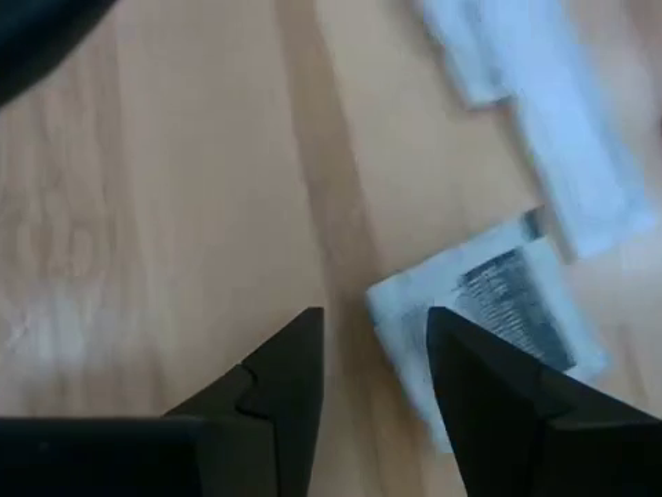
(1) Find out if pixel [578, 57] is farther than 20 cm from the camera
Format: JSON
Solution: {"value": false}
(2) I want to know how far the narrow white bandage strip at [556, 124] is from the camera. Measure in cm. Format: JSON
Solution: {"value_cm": 14.0}
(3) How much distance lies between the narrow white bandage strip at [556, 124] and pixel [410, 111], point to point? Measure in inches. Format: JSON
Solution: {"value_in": 1.9}
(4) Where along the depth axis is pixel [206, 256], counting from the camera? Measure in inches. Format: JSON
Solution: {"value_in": 4.5}
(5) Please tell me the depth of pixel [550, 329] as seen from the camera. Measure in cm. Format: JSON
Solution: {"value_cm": 12.5}
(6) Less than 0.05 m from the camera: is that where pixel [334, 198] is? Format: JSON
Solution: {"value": false}
